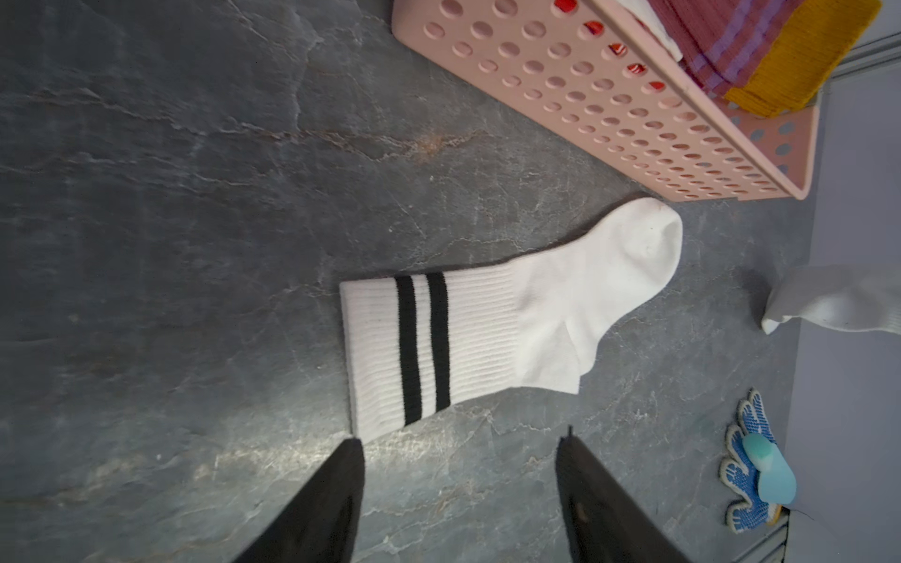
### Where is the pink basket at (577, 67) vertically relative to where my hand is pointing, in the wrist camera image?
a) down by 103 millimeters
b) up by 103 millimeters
b)

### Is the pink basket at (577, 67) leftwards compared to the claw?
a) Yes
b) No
b)

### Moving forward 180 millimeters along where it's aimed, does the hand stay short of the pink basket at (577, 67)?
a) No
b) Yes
a)

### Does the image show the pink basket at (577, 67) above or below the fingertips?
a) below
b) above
b)

